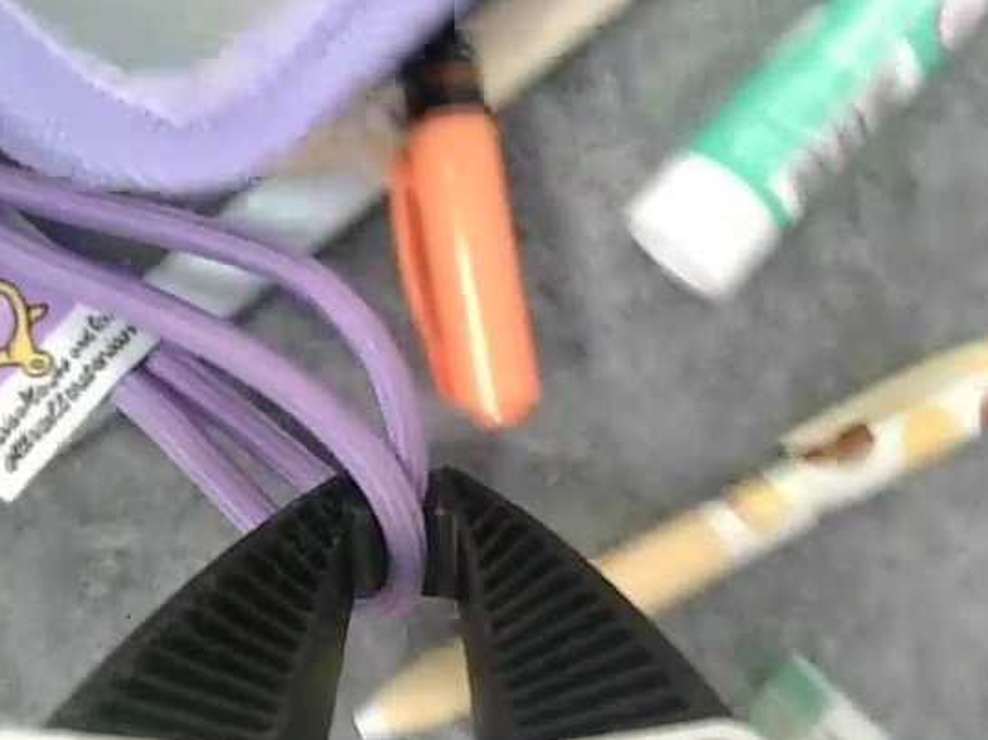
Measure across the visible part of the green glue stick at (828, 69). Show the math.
Physical size ≈ 1.9 cm
Opposite edges: (790, 33), (880, 117)
Size in the image = √((880 - 790)² + (117 - 33)²) = 123 px
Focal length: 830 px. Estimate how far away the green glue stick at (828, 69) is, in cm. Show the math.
Depth = focal length × physical size / size in the image = 830 × 1.9 / 123 = 12.8 cm
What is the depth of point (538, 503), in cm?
14.4
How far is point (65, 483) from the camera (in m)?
0.133
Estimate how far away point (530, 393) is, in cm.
11.7
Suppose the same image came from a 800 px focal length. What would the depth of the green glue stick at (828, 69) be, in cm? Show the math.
Depth = focal length × physical size / size in the image = 800 × 1.9 / 123 = 12.4 cm
